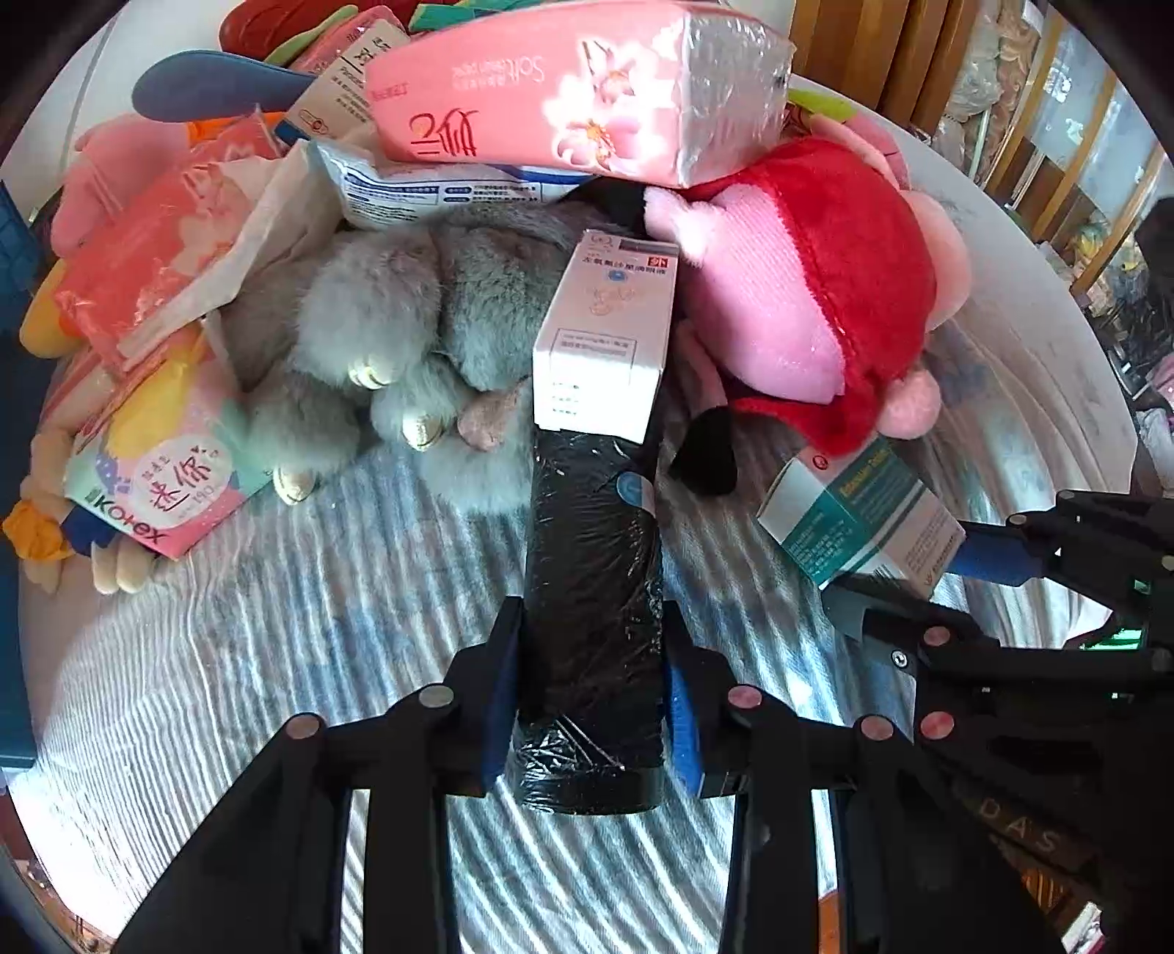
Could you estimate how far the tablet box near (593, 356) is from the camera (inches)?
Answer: 4.4 in
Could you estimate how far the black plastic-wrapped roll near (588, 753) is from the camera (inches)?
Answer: 3.7 in
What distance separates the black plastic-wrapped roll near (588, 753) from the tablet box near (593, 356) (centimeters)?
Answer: 9.8 cm
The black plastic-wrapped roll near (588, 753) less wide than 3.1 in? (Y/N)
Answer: Y
